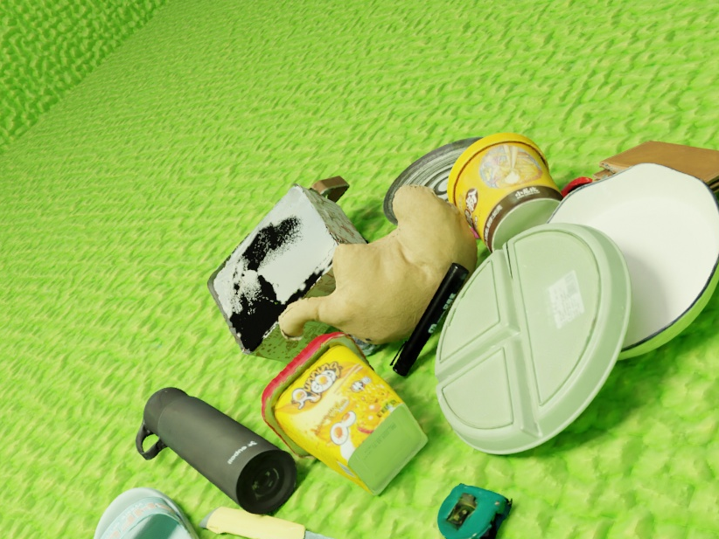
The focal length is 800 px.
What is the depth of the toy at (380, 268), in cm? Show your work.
Opposite edges: (429, 188), (285, 336)
Actual span across the line of sight ≈ 21.7 cm
Span in pixels = sqrt((429 - 285)^2 + (336 - 188)^2) = 206 px
Distance = focal length * actual span / span in pixels = 800 * 21.7 / 206 = 84.3 cm
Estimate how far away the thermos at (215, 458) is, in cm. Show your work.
Opposite edges: (143, 413), (294, 491)
Actual span across the line of sight ≈ 18.3 cm
Span in pixels = sqrt((294 - 143)^2 + (491 - 413)^2) = 170 px
Distance = focal length * actual span / span in pixels = 800 * 18.3 / 170 = 86.1 cm
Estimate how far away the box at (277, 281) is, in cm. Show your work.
Opposite edges: (348, 218), (235, 341)
Actual span across the line of sight ≈ 20.4 cm
Span in pixels = sqrt((348 - 235)^2 + (341 - 218)^2) = 167 px
Distance = focal length * actual span / span in pixels = 800 * 20.4 / 167 = 97.7 cm
